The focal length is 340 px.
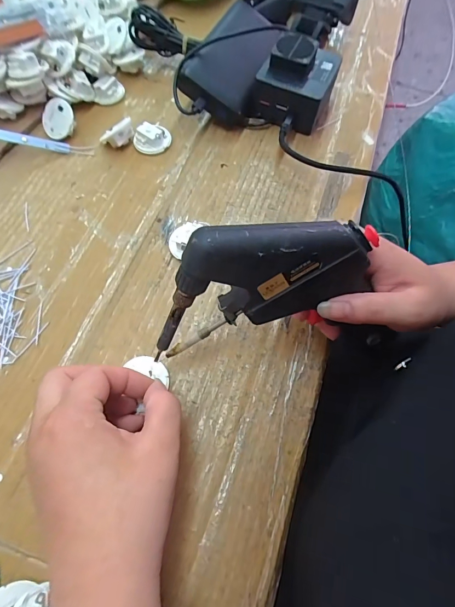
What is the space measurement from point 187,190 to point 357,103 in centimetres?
23.1

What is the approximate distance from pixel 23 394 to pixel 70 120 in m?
0.268

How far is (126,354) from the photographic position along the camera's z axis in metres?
0.267

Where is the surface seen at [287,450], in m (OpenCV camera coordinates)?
(0.042, 0.103, 0.245)

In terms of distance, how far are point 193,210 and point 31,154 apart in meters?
0.181

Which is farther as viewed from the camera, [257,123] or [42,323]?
[257,123]

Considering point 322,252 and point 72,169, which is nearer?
point 322,252

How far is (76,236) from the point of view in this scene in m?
0.310

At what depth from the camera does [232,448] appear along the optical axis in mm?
245

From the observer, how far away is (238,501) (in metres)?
0.233

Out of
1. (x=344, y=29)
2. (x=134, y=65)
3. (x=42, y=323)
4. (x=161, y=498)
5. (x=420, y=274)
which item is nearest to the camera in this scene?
(x=161, y=498)

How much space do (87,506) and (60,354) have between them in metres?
0.139

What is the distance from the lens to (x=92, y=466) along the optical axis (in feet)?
0.533

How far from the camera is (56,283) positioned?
0.290 meters

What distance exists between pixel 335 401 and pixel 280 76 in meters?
0.309

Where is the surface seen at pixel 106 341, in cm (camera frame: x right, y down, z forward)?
(-9.6, 3.0, 27.1)

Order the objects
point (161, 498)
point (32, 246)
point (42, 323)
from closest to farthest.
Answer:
1. point (161, 498)
2. point (42, 323)
3. point (32, 246)

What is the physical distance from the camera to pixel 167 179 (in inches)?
13.22

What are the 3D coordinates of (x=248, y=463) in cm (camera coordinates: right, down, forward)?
(1.4, 11.0, 24.2)

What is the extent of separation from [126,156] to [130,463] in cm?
29.9

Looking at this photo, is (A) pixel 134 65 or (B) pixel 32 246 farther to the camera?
(A) pixel 134 65

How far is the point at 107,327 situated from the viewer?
0.276 meters

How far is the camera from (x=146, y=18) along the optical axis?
0.376 metres
